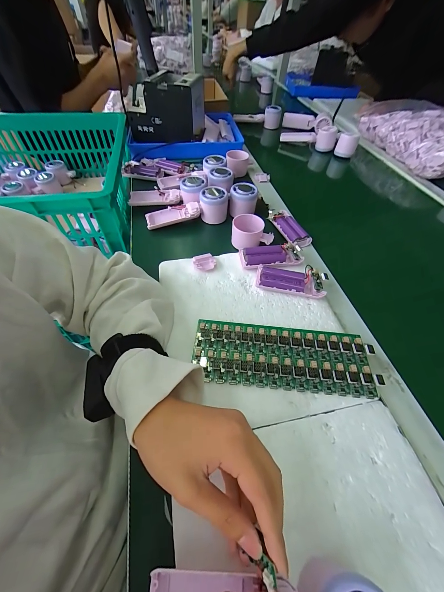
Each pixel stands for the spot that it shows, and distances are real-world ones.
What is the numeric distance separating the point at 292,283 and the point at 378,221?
0.646m

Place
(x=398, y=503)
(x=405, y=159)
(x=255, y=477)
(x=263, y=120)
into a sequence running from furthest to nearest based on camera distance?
(x=263, y=120), (x=405, y=159), (x=398, y=503), (x=255, y=477)

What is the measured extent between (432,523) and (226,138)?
83.7 centimetres

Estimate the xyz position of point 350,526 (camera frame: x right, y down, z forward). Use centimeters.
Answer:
(11.5, 20.6, 20.9)

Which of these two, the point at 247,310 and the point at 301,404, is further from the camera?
the point at 247,310

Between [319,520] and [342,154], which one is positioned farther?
[342,154]

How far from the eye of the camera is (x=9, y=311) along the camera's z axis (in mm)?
202

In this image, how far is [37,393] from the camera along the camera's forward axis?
0.821 feet

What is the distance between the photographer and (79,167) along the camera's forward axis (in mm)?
756

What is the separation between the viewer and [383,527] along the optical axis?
21.0cm

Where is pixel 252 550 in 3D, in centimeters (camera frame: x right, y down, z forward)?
(2.2, 18.2, 16.7)

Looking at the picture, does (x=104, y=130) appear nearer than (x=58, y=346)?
No

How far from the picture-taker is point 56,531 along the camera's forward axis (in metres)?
0.217

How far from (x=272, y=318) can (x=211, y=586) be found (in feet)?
0.837

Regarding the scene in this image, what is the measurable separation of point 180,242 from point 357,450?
432 millimetres

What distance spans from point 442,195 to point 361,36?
554 mm

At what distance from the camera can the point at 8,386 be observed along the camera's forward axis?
210 millimetres

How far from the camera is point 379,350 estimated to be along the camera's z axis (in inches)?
12.85

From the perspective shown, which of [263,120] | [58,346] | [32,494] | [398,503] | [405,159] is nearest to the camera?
[32,494]

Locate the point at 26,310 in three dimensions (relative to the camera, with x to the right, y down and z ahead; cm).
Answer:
(-18.1, 1.4, 21.6)

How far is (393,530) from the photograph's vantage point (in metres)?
0.209

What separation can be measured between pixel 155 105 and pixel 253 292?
1.983 ft

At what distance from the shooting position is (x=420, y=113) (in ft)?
2.089
